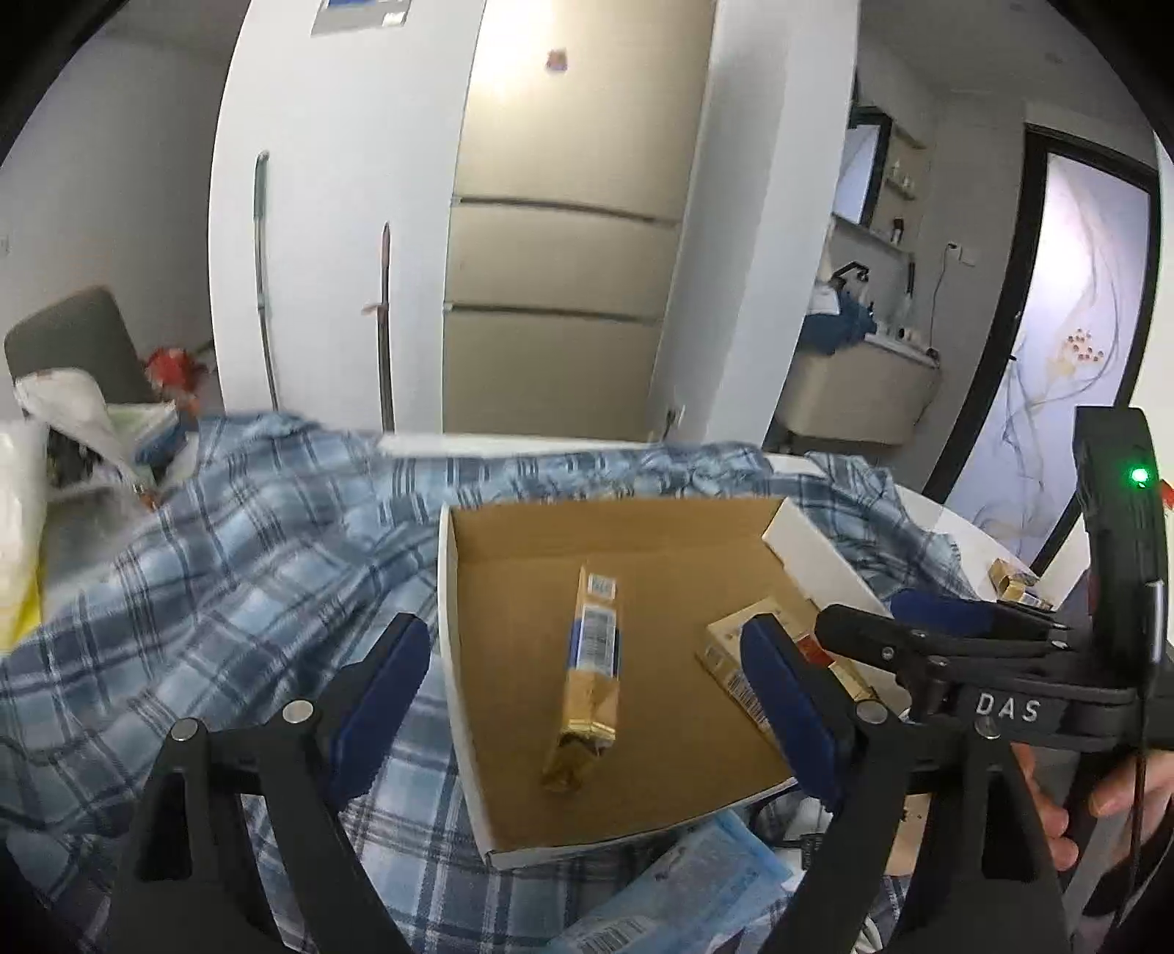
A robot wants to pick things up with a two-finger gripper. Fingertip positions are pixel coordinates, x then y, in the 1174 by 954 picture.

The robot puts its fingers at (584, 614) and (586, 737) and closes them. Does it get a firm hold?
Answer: No

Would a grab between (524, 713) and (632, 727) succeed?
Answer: Yes

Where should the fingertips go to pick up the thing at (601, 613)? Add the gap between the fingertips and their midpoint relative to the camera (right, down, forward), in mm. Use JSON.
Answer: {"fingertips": [[534, 671], [625, 687]], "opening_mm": 38, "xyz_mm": [-3, 77, 176]}

